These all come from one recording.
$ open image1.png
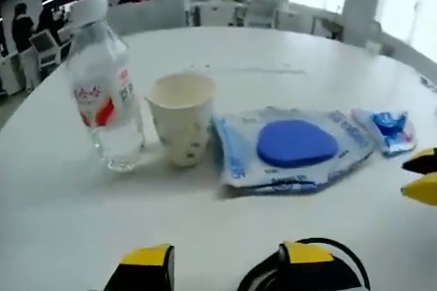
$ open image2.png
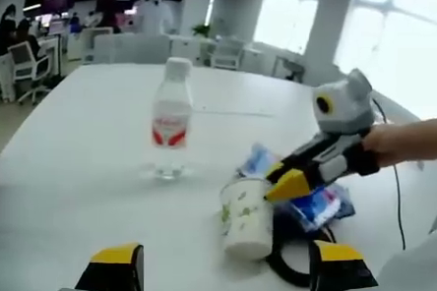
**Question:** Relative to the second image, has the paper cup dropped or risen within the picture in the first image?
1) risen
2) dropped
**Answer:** 1)

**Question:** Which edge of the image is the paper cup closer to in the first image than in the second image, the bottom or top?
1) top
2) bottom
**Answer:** 1)

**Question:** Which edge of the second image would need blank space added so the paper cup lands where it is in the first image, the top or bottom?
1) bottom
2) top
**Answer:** 1)

